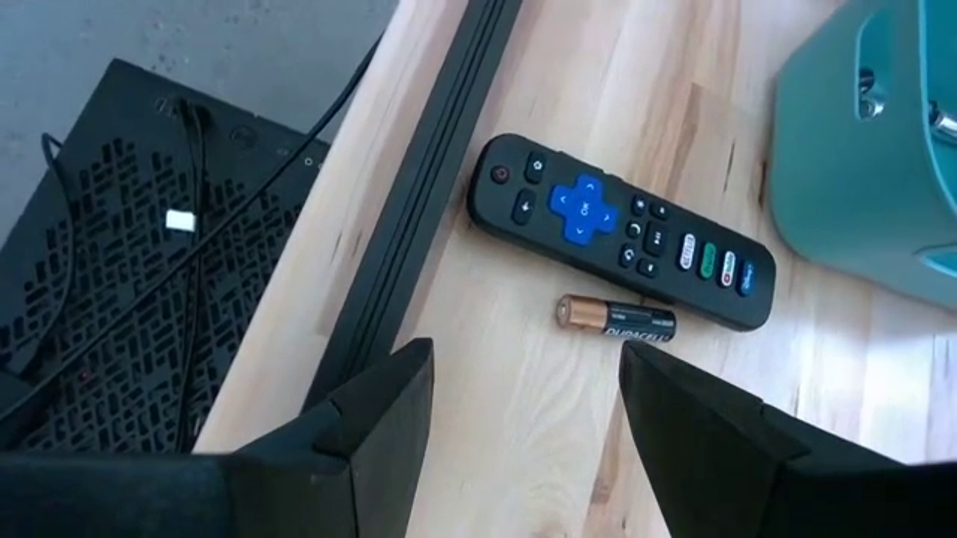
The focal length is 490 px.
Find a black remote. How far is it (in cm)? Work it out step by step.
Location: (559, 208)
Endpoints: (607, 279), (642, 191)
Span in pixels = √((642 - 607)² + (279 - 191)²) = 95 px
Actual span ≈ 3.8 cm
Depth = focal length × actual span / span in pixels = 490 × 3.8 / 95 = 19.6 cm
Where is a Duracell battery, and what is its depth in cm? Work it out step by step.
Location: (622, 320)
Endpoints: (556, 309), (675, 328)
Span in pixels = √((675 - 556)² + (328 - 309)²) = 121 px
Actual span ≈ 5.0 cm
Depth = focal length × actual span / span in pixels = 490 × 5.0 / 121 = 20.2 cm
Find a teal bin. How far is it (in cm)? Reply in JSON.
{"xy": [862, 180], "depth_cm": 18.2}
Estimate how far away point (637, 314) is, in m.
0.192
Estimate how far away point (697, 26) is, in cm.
24.6
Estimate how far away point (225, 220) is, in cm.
37.2
